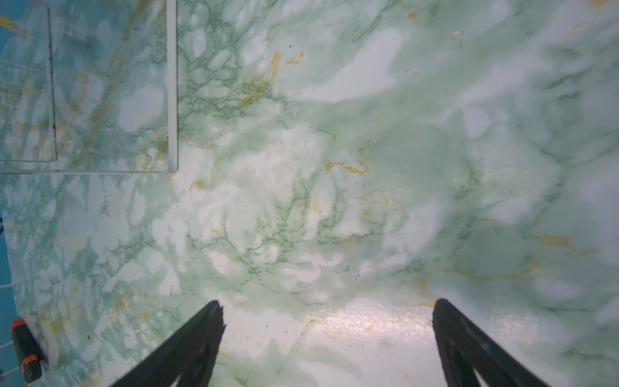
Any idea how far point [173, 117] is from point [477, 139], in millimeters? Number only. 237
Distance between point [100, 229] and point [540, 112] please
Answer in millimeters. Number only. 423
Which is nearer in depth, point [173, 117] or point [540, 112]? point [540, 112]
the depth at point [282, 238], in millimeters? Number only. 156
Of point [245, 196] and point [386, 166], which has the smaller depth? point [386, 166]
